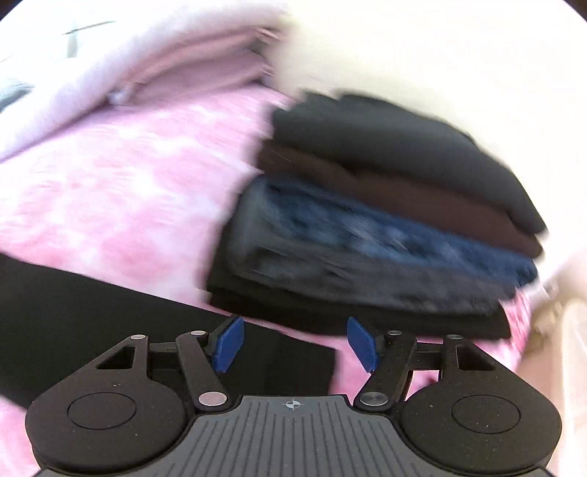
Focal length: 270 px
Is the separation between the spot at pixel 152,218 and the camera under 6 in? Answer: No.
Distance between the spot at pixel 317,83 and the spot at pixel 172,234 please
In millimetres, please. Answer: Roughly 500 mm.
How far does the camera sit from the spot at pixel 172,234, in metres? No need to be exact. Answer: Roughly 0.35 m.
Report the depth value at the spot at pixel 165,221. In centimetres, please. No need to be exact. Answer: Roughly 36 cm.
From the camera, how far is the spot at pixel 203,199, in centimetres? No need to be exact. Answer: Roughly 41 cm.
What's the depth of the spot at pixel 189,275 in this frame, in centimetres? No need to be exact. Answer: Roughly 32 cm.
